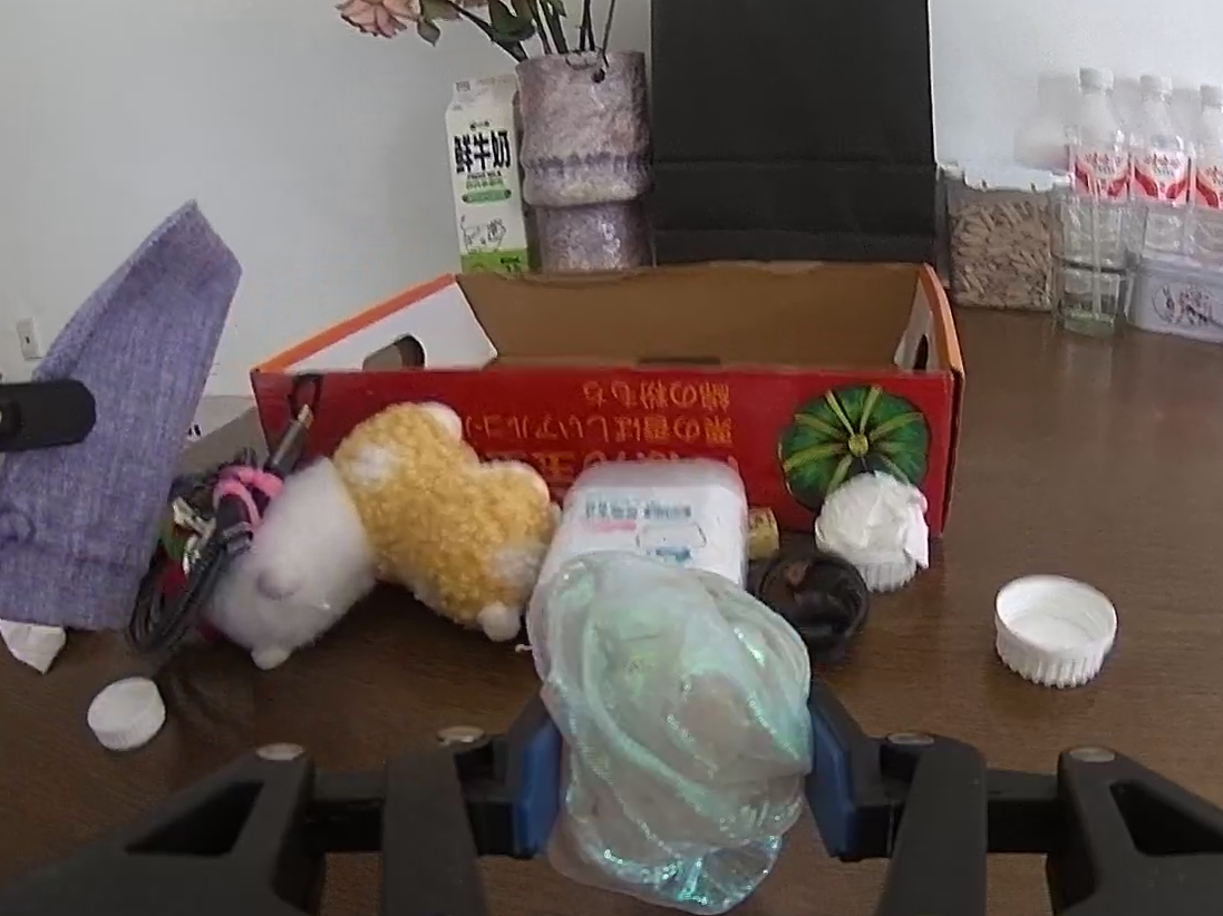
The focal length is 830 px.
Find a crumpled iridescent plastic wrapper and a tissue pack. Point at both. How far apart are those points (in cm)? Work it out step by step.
Crumpled iridescent plastic wrapper: pixel (672, 703), depth ≈ 11.9 cm
Tissue pack: pixel (657, 517), depth ≈ 27.2 cm
Gap across the image ≈ 2.6 cm
Depth gap = 27.2 − 11.9 = 15.3 cm
Straight-line distance = √(gap across the image² + depth gap²) = √(2.6² + 15.3²) = 15.5 cm
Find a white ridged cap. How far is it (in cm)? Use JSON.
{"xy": [1055, 630], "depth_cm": 24.9}
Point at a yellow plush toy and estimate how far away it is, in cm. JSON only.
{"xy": [452, 514], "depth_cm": 27.4}
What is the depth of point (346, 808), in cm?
8.5
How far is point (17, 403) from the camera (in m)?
0.17
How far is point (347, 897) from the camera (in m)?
0.18
